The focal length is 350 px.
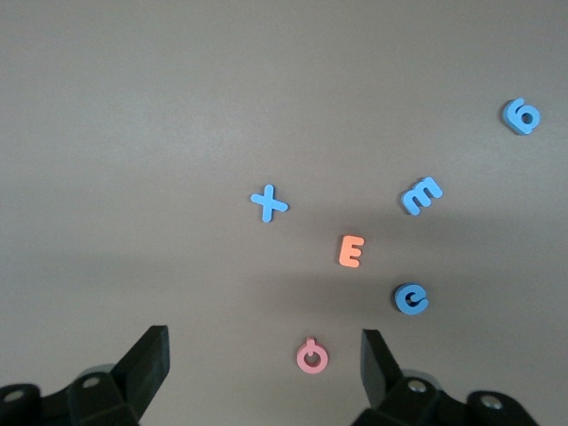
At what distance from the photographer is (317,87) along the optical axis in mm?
341

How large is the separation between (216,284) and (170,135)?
0.532 feet

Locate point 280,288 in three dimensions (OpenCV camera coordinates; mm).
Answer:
(-7, 77, 366)

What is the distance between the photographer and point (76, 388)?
0.103 metres

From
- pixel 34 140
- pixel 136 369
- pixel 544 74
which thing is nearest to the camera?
pixel 136 369

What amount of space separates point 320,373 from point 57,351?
0.971ft

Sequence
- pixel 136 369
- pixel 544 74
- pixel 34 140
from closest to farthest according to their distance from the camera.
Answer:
pixel 136 369 → pixel 544 74 → pixel 34 140

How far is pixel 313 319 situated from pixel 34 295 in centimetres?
30.8

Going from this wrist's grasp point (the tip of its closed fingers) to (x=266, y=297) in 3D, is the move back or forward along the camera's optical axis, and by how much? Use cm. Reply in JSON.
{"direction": "forward", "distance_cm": 20.4}

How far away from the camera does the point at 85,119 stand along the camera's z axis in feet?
1.149

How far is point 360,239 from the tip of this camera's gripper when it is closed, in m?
0.208

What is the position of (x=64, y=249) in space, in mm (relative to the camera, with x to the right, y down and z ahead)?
(-240, 36, 368)

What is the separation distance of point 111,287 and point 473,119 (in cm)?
41.6

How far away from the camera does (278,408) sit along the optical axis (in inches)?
15.10

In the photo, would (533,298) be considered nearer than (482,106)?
No

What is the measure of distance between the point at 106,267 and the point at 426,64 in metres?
0.391

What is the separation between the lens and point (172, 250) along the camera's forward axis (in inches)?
14.35

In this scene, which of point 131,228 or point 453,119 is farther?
point 131,228

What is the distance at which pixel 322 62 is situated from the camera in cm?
33.8

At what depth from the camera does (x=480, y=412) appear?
0.093 m

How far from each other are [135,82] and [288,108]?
0.157 metres

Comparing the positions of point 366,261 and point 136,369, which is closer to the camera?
point 136,369

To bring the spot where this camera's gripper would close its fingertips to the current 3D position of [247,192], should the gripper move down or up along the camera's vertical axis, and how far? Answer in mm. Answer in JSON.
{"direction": "up", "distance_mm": 88}

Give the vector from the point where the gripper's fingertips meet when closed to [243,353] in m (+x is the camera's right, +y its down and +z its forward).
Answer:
(-0.037, 0.088, 0.212)

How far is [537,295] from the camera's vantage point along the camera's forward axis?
1.179ft

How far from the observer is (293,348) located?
374 mm

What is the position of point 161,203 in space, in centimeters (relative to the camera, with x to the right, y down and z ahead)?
(-13.0, -1.4, 35.9)
